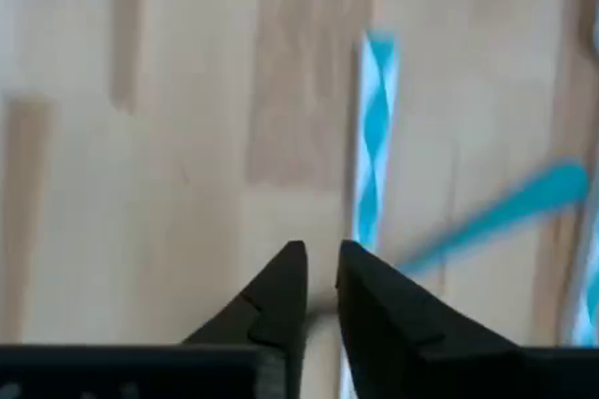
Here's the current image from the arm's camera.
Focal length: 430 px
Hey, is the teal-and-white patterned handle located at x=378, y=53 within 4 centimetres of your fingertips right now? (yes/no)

No.

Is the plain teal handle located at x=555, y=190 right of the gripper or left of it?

Right.

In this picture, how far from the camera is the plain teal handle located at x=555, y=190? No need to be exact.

19 centimetres.

